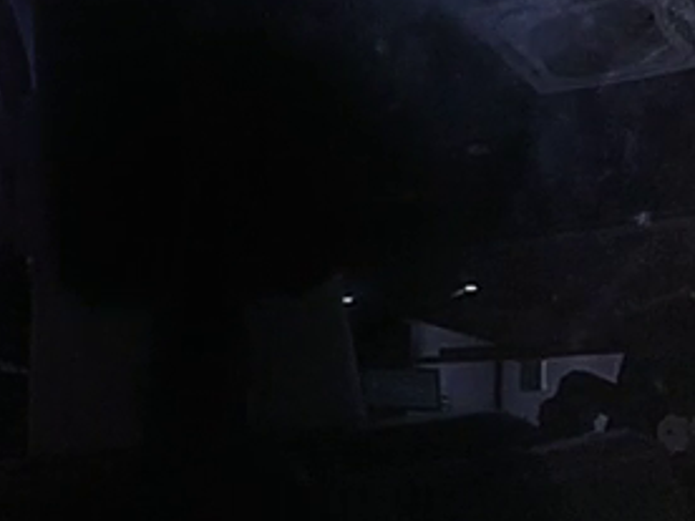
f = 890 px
Query: Depth reading at pixel (33, 481)?
Result: ~0.052 meters
Query: Depth estimate for pixel (237, 66), please.
Result: ~0.048 meters
Query: How far away does pixel (182, 6) sit from the point where this was shot?
Result: ~0.046 meters
Query: Say how far pixel (265, 318) is from pixel (182, 6).
Result: ~0.018 meters
Query: How far is it from pixel (13, 356) over to pixel (499, 492)?
Result: ~0.031 meters
Query: What is the depth value of pixel (499, 492)?
Result: ~0.055 meters
Query: At what distance from the camera does pixel (152, 368) appear?
Result: ~0.051 meters
